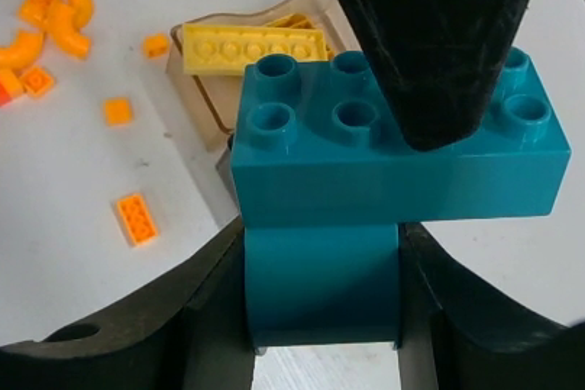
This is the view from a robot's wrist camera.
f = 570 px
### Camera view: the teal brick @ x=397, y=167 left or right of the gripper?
right

